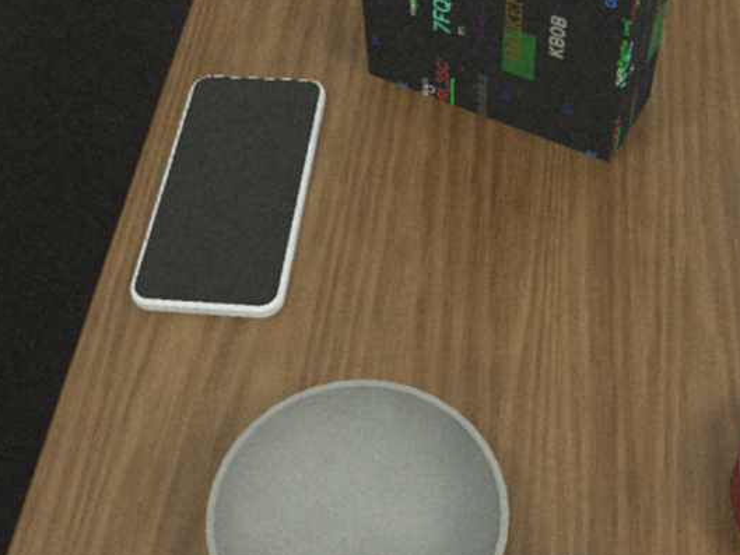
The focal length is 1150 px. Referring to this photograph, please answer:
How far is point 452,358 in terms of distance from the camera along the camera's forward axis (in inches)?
21.61

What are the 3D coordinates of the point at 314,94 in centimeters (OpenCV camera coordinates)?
(-3.1, -10.3, 64.7)

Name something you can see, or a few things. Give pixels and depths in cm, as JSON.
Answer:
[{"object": "bowl", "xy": [356, 520], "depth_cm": 49.9}, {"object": "phone", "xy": [231, 199], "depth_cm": 60.6}]

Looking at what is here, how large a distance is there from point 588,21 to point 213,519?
287 mm

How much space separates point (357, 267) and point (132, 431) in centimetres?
13.7

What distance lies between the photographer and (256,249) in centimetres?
58.5

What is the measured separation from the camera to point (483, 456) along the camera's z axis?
48.1cm

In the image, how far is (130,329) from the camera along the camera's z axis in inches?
22.49

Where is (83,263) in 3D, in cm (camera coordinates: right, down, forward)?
(-31.7, -1.6, 127.8)

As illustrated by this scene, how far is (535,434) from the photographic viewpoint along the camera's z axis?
52.3 cm

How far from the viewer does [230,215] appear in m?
0.599

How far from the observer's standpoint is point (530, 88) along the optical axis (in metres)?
0.603

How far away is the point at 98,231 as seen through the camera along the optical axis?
1317mm
